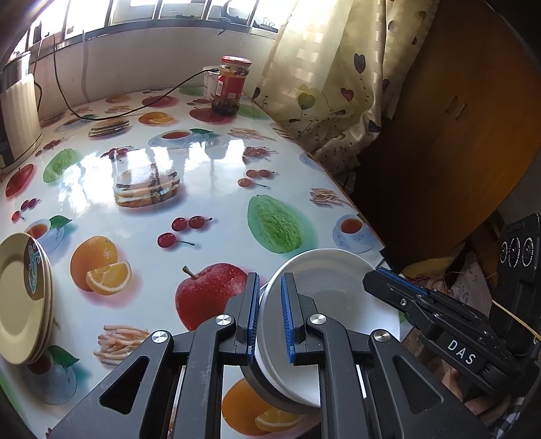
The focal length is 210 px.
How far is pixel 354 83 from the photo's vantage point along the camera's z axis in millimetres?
493

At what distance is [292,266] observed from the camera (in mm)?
140

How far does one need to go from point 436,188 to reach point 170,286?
994 mm

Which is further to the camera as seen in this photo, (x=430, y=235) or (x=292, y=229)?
(x=430, y=235)

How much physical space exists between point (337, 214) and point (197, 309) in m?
0.243

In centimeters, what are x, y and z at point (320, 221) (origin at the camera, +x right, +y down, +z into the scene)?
(7.4, -0.8, 29.5)

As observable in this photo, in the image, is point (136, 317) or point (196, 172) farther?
point (196, 172)

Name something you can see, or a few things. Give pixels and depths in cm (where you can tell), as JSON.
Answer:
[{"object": "curtain", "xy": [338, 68], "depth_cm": 48.7}, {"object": "red-lidded jar", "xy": [232, 84], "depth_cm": 35.8}, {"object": "cable", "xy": [136, 109]}, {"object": "kettle", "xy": [19, 111]}, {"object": "table", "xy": [203, 189], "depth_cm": 26.5}]

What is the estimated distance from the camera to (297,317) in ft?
0.261

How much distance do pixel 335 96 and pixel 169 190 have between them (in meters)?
0.572

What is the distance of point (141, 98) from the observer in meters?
0.389

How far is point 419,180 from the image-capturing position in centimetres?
74.2

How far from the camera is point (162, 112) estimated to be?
14.24 inches

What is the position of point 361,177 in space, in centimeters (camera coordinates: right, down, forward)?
(47.6, -25.0, 97.3)

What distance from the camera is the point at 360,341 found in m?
0.068

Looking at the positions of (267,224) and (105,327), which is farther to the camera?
(267,224)

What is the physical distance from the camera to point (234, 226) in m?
0.246

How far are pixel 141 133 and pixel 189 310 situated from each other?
1.052ft
